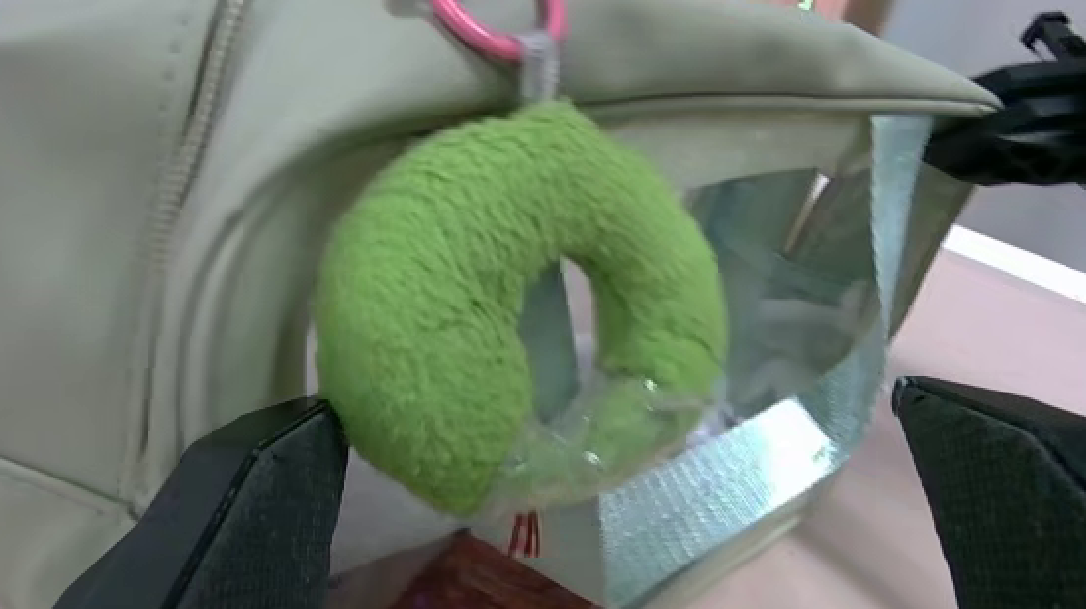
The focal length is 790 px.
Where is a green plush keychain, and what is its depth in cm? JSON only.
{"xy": [434, 260], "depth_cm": 9.2}
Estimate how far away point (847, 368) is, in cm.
21.2
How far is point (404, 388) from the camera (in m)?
0.09
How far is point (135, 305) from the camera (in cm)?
10.5
